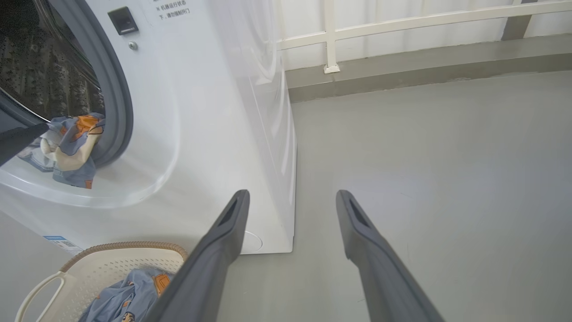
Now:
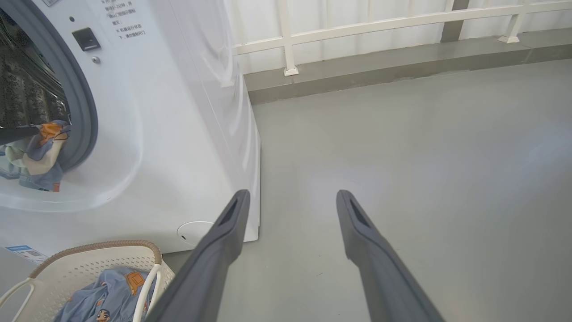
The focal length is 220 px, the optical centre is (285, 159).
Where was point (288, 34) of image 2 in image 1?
[332, 29]
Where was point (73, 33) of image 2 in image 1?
[109, 13]
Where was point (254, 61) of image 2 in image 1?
[292, 57]
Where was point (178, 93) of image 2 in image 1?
[222, 87]
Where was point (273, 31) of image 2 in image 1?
[316, 26]
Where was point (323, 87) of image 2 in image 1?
[365, 87]
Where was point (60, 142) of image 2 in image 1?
[94, 136]
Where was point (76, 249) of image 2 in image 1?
[107, 246]
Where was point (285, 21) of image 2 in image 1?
[328, 14]
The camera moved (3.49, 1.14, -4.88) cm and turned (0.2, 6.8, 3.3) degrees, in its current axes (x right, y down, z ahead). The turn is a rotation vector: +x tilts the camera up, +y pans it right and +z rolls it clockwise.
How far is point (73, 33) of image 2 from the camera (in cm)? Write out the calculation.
Match in image 1: (109, 13)
Lens distortion: too large to triangulate
Depth ≈ 22.6 cm
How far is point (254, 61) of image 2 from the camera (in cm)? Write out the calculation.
Match in image 1: (292, 57)
Lens distortion: small
Without the rotation = (292, 57) rotated by (-0.2, -6.8, -3.3) degrees = (260, 58)
Parallax in x = 260 - 254 = 6 px, too small to triangulate
Depth ≈ 108.1 cm
